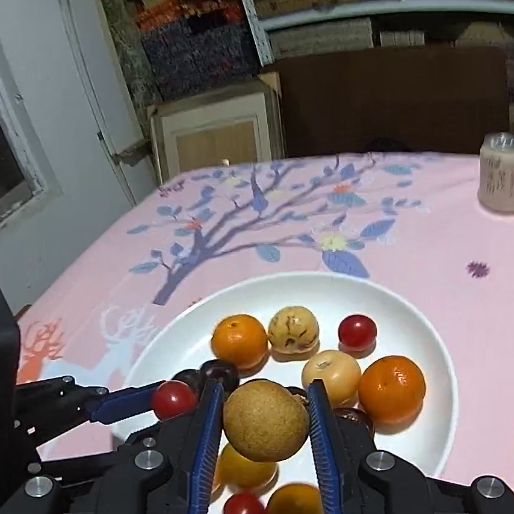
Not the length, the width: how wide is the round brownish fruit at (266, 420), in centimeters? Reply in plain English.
For the round brownish fruit at (266, 420), the width is 2.8 centimeters.
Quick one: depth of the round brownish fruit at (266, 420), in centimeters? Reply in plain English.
From where the picture was taken, the round brownish fruit at (266, 420) is about 10.7 centimeters away.
